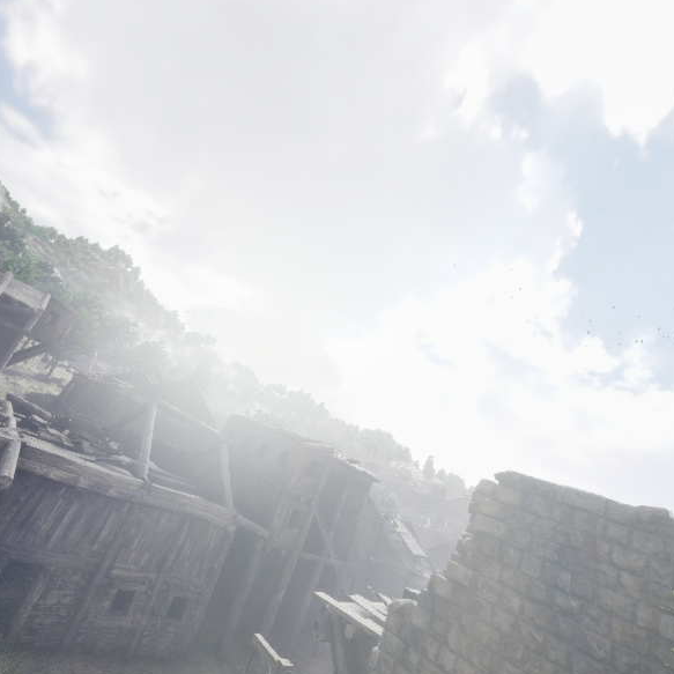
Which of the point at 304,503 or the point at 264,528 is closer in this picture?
the point at 264,528

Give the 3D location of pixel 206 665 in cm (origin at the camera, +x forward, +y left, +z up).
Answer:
(1596, 558, -1414)

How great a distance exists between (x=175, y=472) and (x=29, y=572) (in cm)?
733

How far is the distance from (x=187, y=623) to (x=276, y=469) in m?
7.80

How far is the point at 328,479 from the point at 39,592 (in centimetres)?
1579

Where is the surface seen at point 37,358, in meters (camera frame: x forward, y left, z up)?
(54.42, 42.99, -3.34)

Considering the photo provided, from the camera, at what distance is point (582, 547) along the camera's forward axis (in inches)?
300

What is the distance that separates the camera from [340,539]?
26.2 meters

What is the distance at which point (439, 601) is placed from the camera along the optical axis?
8631 millimetres

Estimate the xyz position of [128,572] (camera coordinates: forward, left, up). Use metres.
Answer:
(14.83, 8.21, -9.38)

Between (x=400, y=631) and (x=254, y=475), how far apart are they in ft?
50.3

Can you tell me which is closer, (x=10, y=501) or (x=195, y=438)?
(x=10, y=501)

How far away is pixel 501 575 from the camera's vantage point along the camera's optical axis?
8202 mm

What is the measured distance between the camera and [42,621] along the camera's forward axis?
13.0 m

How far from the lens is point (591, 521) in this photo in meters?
7.74

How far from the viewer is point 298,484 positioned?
69.3 feet

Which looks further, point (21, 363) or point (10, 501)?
point (21, 363)

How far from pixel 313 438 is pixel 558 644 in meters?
56.8

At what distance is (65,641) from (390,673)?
482 inches

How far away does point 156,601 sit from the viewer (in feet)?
50.8

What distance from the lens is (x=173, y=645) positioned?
15875mm

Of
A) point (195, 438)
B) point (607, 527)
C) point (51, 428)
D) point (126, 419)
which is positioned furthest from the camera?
point (195, 438)

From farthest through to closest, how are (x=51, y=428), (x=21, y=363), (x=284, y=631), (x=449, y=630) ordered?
(x=21, y=363)
(x=284, y=631)
(x=51, y=428)
(x=449, y=630)
